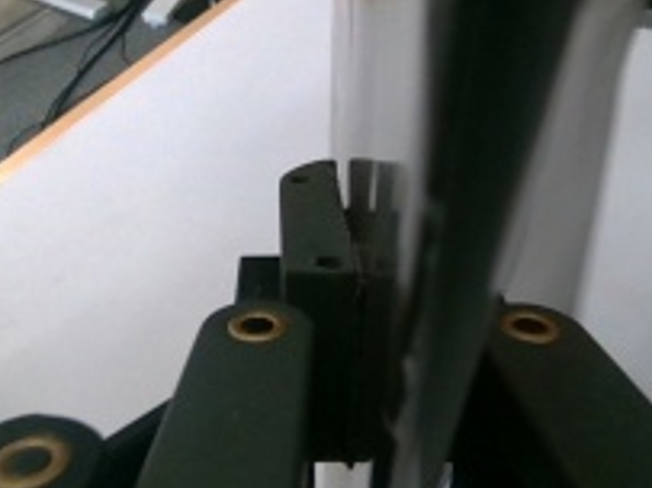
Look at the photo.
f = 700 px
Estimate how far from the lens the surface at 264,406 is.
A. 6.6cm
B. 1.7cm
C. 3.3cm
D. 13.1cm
A

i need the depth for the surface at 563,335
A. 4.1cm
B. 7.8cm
B

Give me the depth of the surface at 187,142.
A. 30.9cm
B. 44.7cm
B

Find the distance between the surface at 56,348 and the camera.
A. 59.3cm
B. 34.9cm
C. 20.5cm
B

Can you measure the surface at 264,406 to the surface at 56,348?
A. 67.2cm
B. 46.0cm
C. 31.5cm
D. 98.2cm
C

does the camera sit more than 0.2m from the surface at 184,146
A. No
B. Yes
B

